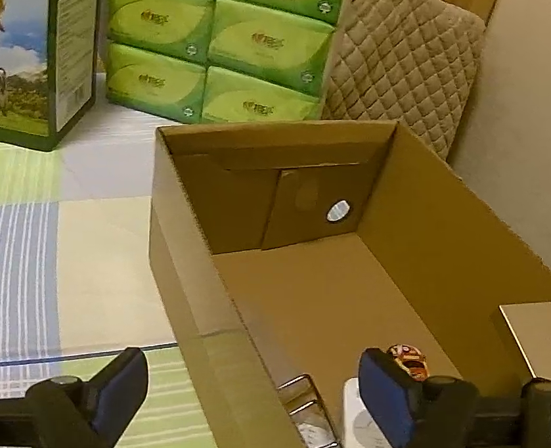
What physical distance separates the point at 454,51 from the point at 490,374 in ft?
1.964

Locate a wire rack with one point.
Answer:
(314, 413)

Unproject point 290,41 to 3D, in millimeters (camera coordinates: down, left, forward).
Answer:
(-186, -16, 478)

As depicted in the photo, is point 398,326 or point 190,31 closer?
point 398,326

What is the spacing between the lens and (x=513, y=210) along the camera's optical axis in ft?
2.772

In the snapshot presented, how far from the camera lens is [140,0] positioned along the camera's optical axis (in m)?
0.487

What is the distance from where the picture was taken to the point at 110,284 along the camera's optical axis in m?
0.370

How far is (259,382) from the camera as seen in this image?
195 millimetres

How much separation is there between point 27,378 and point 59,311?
2.46 inches

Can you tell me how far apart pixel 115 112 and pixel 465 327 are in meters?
0.455

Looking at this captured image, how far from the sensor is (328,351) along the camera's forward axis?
36.7 cm

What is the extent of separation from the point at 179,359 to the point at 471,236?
232 mm

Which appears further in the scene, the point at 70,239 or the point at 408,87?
the point at 408,87

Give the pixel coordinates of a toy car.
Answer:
[407, 355]

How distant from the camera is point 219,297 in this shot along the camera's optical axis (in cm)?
22.8

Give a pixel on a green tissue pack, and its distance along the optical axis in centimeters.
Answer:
(228,19), 48.0 centimeters

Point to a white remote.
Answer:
[366,429]

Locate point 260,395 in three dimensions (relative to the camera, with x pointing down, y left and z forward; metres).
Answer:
(0.072, 0.006, 0.198)

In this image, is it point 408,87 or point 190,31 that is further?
point 408,87

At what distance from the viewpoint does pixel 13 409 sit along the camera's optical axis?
0.273ft

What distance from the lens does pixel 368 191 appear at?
1.475ft
